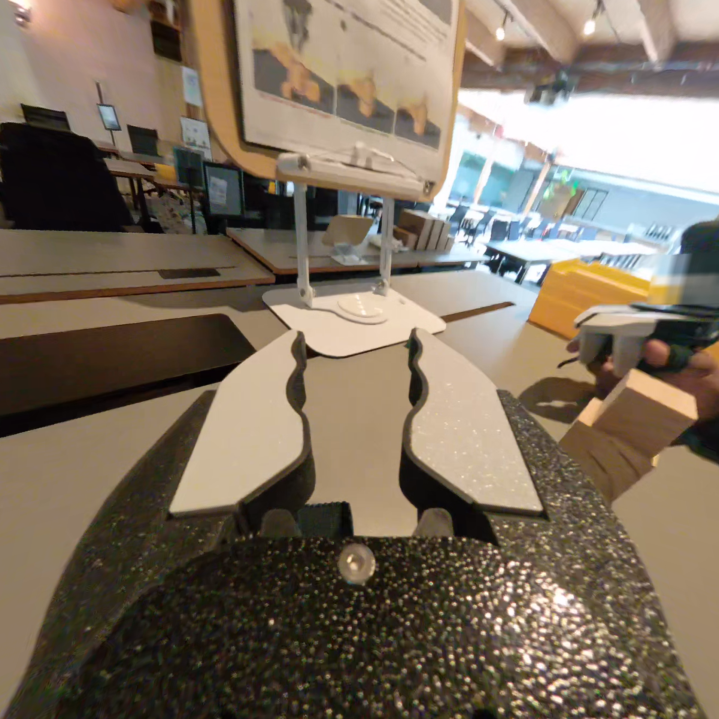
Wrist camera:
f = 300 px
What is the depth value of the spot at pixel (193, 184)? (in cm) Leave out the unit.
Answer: 283.4
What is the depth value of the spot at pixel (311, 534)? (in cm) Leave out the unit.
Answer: 16.6
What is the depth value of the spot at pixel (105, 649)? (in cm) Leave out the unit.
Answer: 4.1
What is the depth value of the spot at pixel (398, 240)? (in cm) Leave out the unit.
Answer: 254.8
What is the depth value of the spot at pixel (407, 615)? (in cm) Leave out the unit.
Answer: 4.4
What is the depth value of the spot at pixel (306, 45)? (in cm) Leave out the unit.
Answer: 27.1
